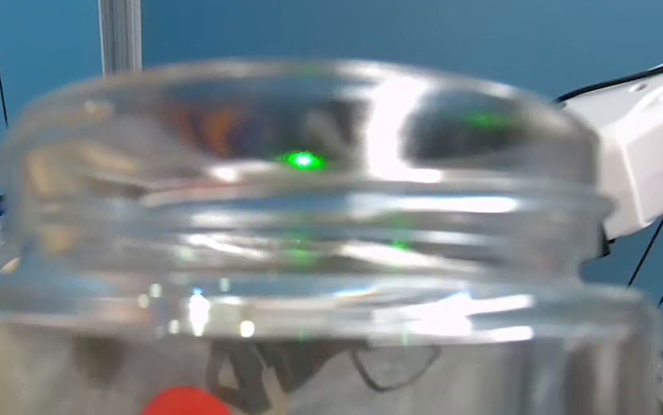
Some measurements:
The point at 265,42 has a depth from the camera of 0.740 meters.
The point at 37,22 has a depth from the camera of 0.703 meters.
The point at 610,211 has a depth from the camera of 0.274 meters.
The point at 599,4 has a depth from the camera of 0.591 meters.
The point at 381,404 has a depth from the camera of 0.120 meters.
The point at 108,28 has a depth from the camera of 0.810 meters.
